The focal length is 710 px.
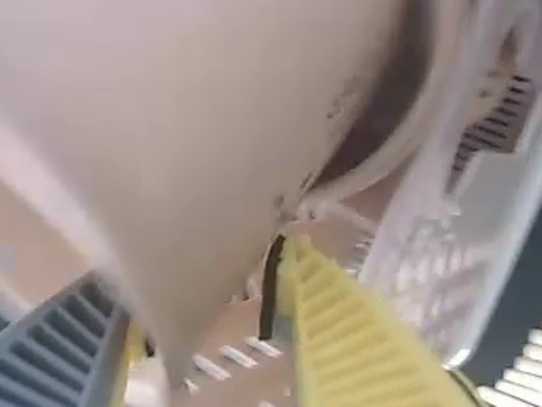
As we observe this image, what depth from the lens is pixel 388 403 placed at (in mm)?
95

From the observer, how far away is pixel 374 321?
0.111 m

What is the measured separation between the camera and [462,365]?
1.026 ft

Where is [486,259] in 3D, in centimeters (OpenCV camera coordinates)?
(8.8, 2.3, 29.7)

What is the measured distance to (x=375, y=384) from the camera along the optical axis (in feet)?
0.323

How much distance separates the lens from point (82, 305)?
0.110m

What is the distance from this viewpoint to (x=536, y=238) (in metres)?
0.295

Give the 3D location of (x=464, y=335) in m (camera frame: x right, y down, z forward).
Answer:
(0.081, 0.055, 0.309)

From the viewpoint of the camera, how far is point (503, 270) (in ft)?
0.991

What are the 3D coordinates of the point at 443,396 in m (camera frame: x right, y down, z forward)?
(0.022, 0.025, 0.096)

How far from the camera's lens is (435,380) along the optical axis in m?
0.099

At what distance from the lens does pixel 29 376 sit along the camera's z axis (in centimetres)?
9.5
